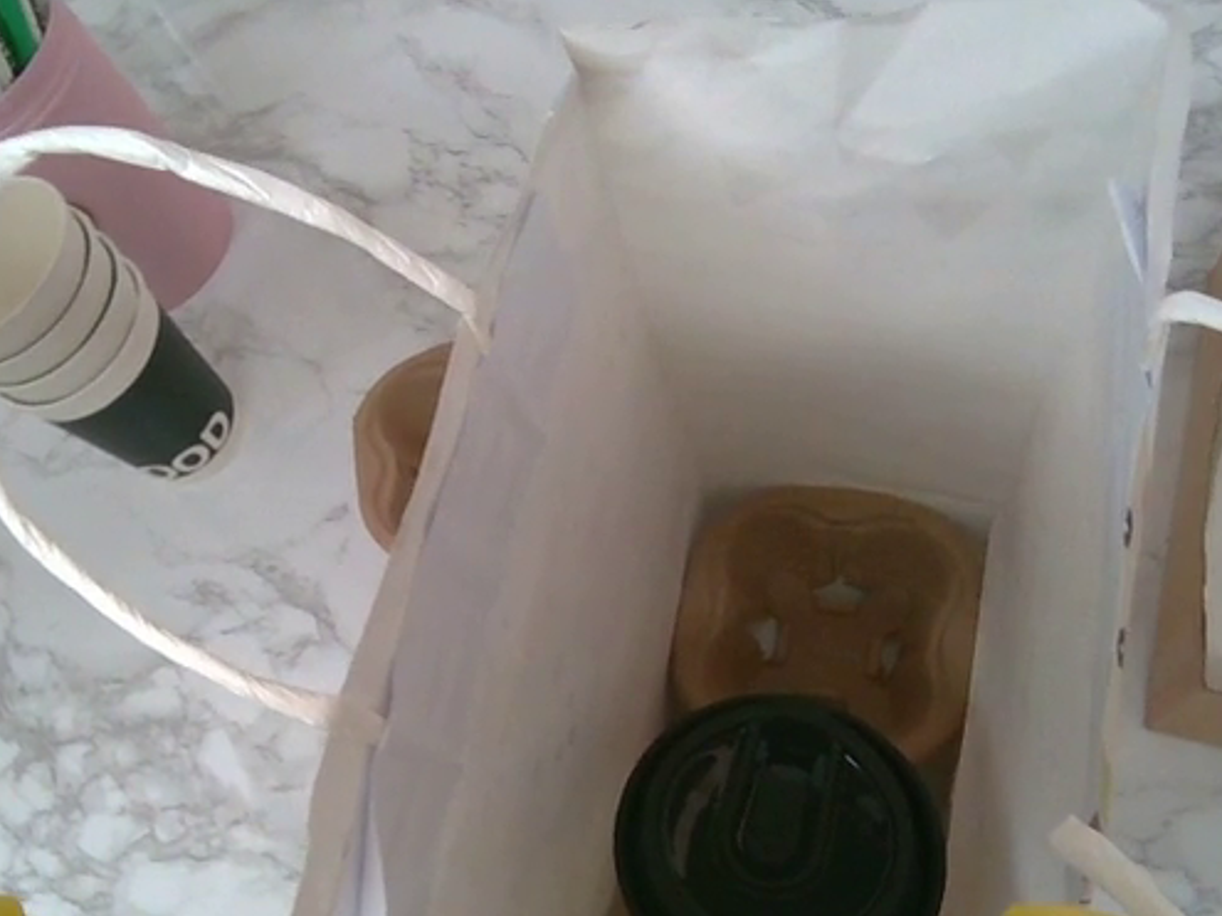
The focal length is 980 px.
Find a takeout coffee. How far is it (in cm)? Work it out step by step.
Pixel: (778, 853)
Endpoints: (615, 859), (944, 859)
Apparent size = 944 - 615 = 329 px
True size ≈ 8.6 cm
Distance = focal length * true size / apparent size = 980 * 8.6 / 329 = 25.6 cm
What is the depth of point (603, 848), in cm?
32.8
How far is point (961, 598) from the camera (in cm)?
34.3
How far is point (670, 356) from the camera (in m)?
0.302
